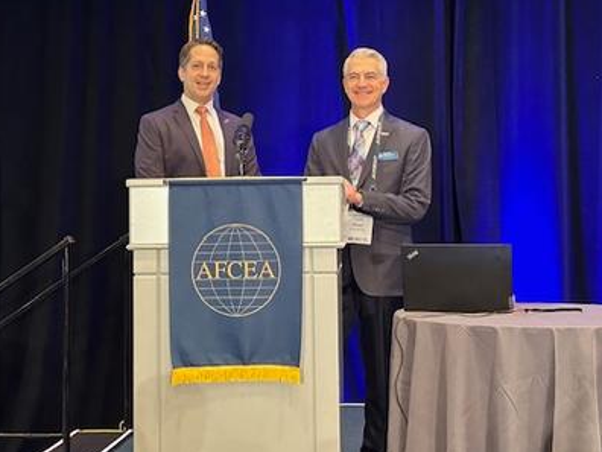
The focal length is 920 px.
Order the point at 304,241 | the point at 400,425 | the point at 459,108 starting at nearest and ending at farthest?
the point at 304,241 → the point at 400,425 → the point at 459,108

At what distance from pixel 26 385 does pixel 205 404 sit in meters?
2.43

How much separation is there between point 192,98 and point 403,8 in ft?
5.76

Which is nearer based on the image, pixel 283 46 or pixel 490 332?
pixel 490 332

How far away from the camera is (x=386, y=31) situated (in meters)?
4.85

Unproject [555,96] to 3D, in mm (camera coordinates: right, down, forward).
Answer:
(1320, -671, 4780)

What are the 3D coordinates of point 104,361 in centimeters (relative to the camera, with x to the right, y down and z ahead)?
(-103, 71, 480)

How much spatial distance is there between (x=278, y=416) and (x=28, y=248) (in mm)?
2625

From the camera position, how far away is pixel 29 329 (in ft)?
15.6

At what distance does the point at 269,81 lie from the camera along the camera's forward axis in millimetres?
4930

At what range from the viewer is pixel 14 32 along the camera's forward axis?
4811 millimetres

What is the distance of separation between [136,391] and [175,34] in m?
2.69

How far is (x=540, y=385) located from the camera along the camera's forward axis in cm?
272

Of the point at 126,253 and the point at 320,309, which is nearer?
the point at 320,309

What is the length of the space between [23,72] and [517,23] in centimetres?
263

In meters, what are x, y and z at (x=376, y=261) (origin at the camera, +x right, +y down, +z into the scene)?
(0.29, 0.13, 3.56)

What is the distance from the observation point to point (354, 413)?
482 centimetres

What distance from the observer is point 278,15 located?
193 inches

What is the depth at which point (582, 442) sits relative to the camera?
2.65m

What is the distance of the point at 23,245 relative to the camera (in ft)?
15.8

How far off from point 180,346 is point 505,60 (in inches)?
115

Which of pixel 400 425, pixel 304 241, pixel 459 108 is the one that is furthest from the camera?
pixel 459 108

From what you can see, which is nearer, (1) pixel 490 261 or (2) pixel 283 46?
(1) pixel 490 261
